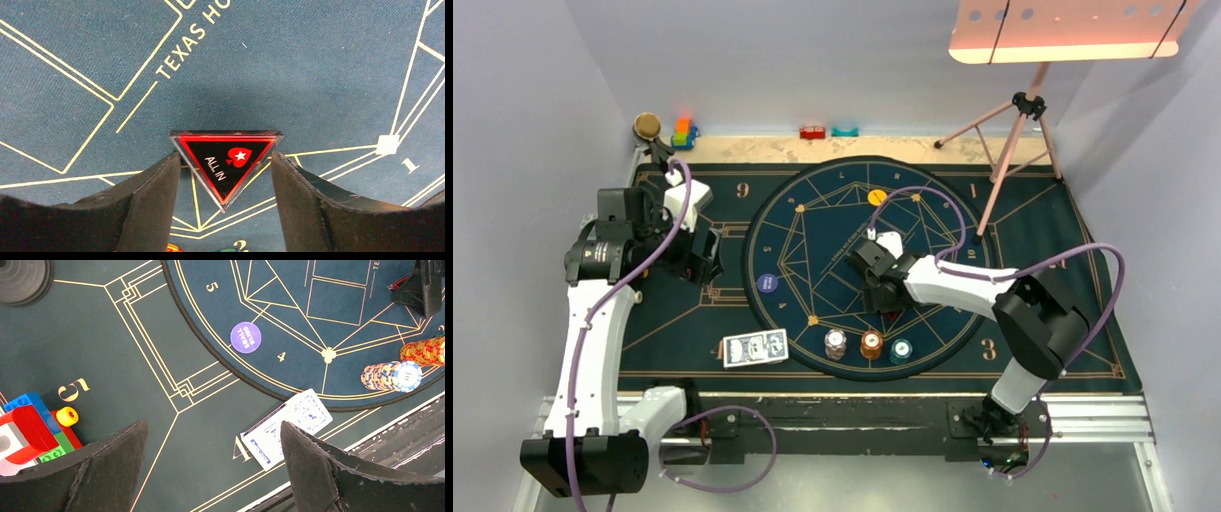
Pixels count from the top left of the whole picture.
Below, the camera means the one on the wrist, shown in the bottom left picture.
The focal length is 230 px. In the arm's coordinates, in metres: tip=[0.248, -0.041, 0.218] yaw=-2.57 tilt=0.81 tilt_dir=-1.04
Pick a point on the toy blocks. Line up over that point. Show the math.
Toy blocks: at (31, 428)
Where the gripper would land: (214, 399)
Gap right in the picture: about -0.221 m
Gap up in the picture: about -0.031 m
Picture right, in the arm's axes = (cos(yaw), sin(yaw)) = (cos(-2.57), sin(-2.57)) = (-0.841, -0.541)
Picture up, in the arm's axes = (-sin(yaw), cos(yaw)) = (0.541, -0.841)
Move = gap right * picture right + gap up * picture up = -0.221 * (-0.841, -0.541) + (-0.031) * (0.541, -0.841) = (0.169, 0.146) m
New position = tip + move = (0.248, -0.041) + (0.169, 0.146) = (0.417, 0.105) m
Distance to move = sqrt(0.169^2 + 0.146^2) = 0.223 m
Lined up before moving (within 0.02 m)? 0.223 >= 0.02, so no
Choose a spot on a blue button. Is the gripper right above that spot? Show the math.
Blue button: at (245, 337)
Where the gripper would land: (214, 399)
Gap right in the picture: about 0.048 m
Gap up in the picture: about 0.094 m
Picture right, in the arm's axes = (cos(yaw), sin(yaw)) = (cos(-2.57), sin(-2.57)) = (-0.841, -0.541)
Picture up, in the arm's axes = (-sin(yaw), cos(yaw)) = (0.541, -0.841)
Move = gap right * picture right + gap up * picture up = 0.048 * (-0.841, -0.541) + 0.094 * (0.541, -0.841) = (0.010, -0.105) m
New position = tip + move = (0.248, -0.041) + (0.010, -0.105) = (0.258, -0.146) m
Distance to move = sqrt(0.010^2 + (-0.105)^2) = 0.105 m
Lined up (within 0.02 m)? 0.105 >= 0.02, so no
